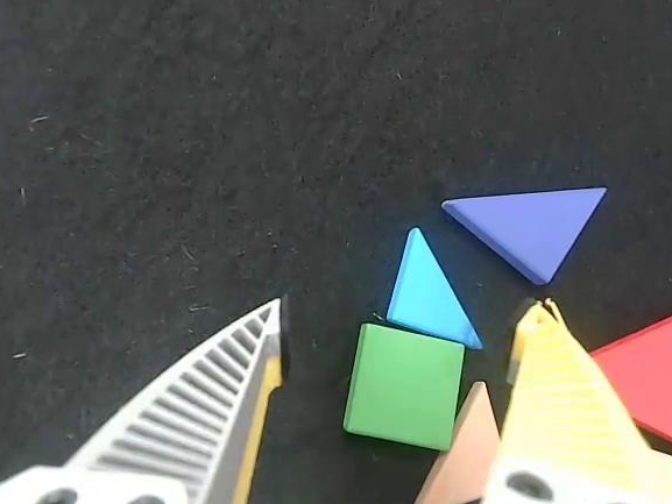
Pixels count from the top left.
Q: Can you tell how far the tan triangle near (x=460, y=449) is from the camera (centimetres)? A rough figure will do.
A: approx. 18 cm
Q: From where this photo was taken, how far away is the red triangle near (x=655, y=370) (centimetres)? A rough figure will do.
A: approx. 20 cm
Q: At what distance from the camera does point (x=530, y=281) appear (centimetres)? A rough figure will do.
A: approx. 20 cm
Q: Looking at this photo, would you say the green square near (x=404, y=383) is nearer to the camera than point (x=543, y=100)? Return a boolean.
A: true
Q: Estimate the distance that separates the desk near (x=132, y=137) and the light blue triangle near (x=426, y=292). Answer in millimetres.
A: approx. 114 mm
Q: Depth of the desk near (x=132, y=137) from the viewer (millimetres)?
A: approx. 179 mm
